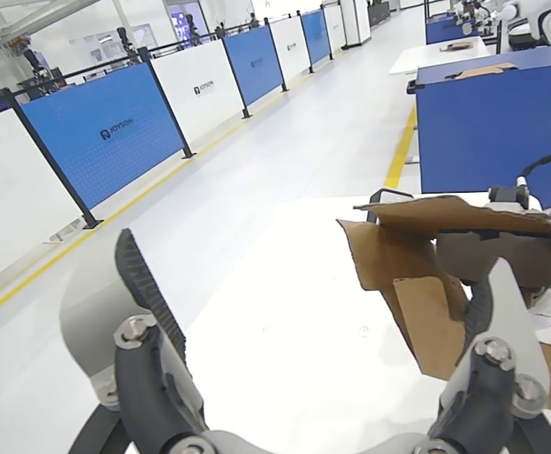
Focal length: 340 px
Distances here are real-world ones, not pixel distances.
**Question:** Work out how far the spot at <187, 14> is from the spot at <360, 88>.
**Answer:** Somewhere around 3.67 meters.

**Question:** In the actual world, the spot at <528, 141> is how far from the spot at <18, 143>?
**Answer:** Looks like 3.12 meters.

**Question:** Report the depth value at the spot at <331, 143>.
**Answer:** The spot at <331, 143> sits about 3.15 meters away.

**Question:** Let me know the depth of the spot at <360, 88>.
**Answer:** About 4.54 meters from the camera.

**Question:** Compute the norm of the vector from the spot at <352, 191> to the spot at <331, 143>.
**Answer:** approx 1.03 meters

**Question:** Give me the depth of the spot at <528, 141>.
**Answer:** Looks like 1.03 meters.

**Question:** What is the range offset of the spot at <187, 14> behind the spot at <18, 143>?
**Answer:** About 3.60 meters further away.

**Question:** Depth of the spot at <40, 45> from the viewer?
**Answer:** Around 5.57 meters.

